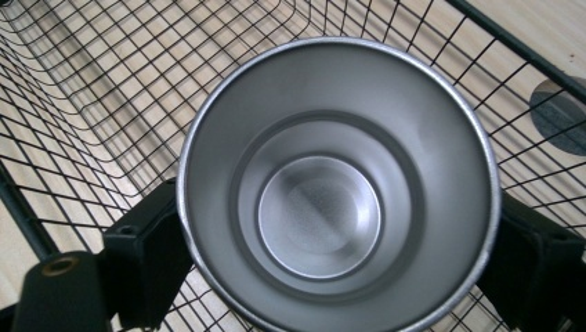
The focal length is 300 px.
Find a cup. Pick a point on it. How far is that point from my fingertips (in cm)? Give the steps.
Where the fingertips would meet: pixel (316, 183), depth ≈ 11.2 cm
Cup: pixel (332, 187), depth ≈ 11.2 cm
Ahead = object depth - fingertip depth = 11.2 - 11.2 = 0.0 cm
Right of the fingertips ≈ 0.6 cm
Down from the fingertips ≈ 0.2 cm
Distance = sqrt(ahead^2 + right^2 + down^2) = sqrt(0.0^2 + 0.6^2 + 0.2^2) = 0.6 cm
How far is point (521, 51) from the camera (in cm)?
9.8
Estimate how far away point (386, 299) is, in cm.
7.0
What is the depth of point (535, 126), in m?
0.168
